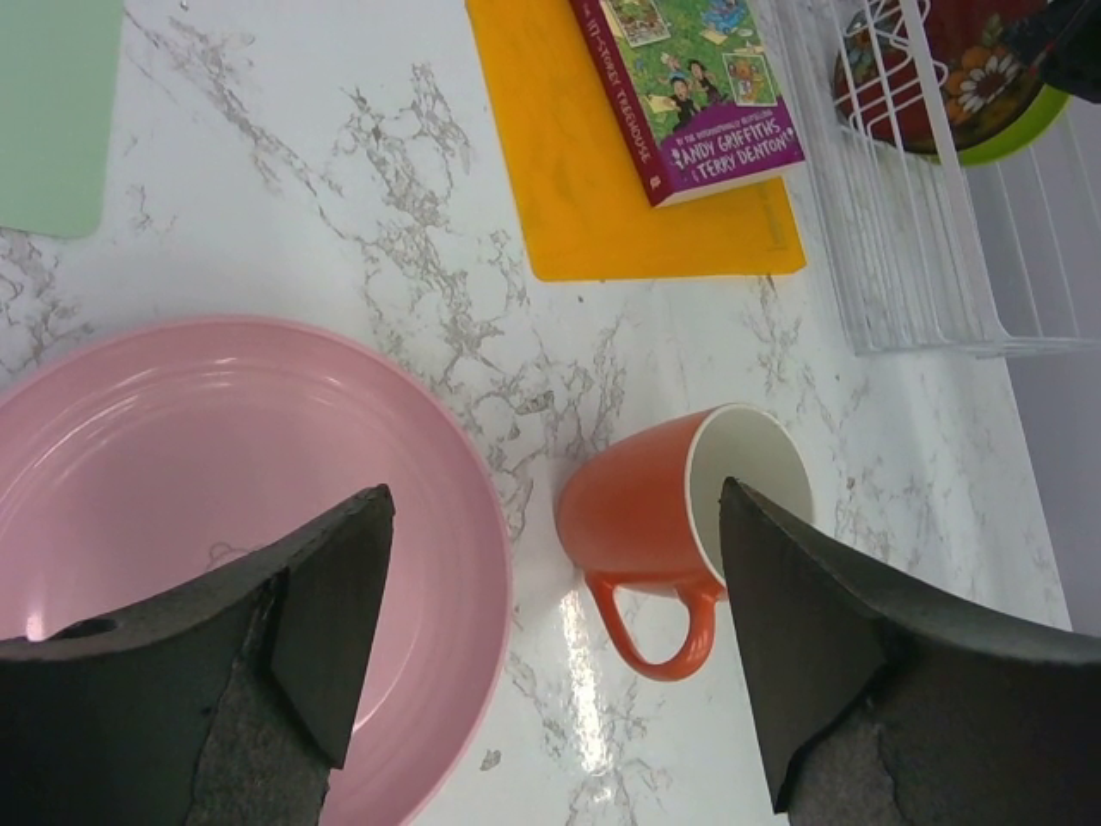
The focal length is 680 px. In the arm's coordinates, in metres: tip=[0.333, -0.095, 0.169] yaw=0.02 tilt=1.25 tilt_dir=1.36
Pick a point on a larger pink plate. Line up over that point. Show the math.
Larger pink plate: at (169, 448)
Where the gripper would land: (340, 559)
Gap right in the image ≈ -0.067 m
Gap up in the image ≈ 0.035 m
Image right, in the arm's axes = (cos(yaw), sin(yaw)) = (cos(0.02), sin(0.02)) = (1.000, 0.020)
Image up, in the arm's axes = (-sin(yaw), cos(yaw)) = (-0.020, 1.000)
Move = gap right · image right + gap up · image up = -0.067 · (1.000, 0.020) + 0.035 · (-0.020, 1.000) = (-0.068, 0.034) m
New position = tip + move = (0.333, -0.095) + (-0.068, 0.034) = (0.265, -0.061) m
Distance to move = √((-0.068)² + 0.034²) = 0.076 m
Already lined up (within 0.02 m)? 0.076 ≥ 0.02, so no
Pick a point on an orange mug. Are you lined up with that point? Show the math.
Orange mug: at (637, 517)
Where the gripper would land: (340, 559)
Gap right in the image ≈ 0.100 m
Gap up in the image ≈ 0.016 m
Image right, in the arm's axes = (cos(yaw), sin(yaw)) = (cos(0.02), sin(0.02)) = (1.000, 0.020)
Image up, in the arm's axes = (-sin(yaw), cos(yaw)) = (-0.020, 1.000)
Move = gap right · image right + gap up · image up = 0.100 · (1.000, 0.020) + 0.016 · (-0.020, 1.000) = (0.100, 0.018) m
New position = tip + move = (0.333, -0.095) + (0.100, 0.018) = (0.433, -0.077) m
Distance to move = √(0.100² + 0.018²) = 0.102 m
Lined up (within 0.02 m)? 0.102 ≥ 0.02, so no
